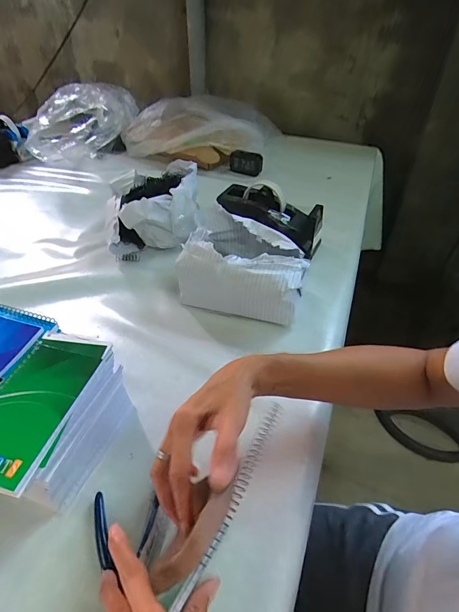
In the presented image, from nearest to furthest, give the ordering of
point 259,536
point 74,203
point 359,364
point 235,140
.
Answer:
point 259,536 → point 359,364 → point 74,203 → point 235,140

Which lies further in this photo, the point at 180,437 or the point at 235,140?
the point at 235,140

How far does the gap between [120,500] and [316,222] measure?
53.3 centimetres

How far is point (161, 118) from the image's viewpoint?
96.2 centimetres

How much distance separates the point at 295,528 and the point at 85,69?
1738 mm

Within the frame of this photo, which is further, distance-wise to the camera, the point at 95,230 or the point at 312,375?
the point at 95,230

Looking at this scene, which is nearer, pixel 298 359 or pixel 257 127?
pixel 298 359

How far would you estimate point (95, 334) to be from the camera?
1.773 feet

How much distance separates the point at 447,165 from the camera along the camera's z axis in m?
1.259

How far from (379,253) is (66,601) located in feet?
4.768

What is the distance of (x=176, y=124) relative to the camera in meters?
0.979

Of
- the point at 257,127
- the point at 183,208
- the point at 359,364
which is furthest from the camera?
the point at 257,127

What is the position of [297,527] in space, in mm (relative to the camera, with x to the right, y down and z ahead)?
(67, 221, 355)

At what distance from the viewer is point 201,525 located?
0.800 feet

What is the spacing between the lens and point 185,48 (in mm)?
1265

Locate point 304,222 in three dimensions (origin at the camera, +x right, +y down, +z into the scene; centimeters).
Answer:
(13.8, -15.4, 65.7)

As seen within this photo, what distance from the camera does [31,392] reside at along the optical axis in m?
0.329

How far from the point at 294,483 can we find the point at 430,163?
4.194 ft

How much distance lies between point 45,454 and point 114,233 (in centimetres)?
43.1

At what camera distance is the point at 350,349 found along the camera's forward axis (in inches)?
15.75

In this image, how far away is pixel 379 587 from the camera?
0.415 m

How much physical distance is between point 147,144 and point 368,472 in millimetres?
1343

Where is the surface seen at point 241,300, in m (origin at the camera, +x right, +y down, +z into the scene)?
(0.019, -0.008, 0.547)
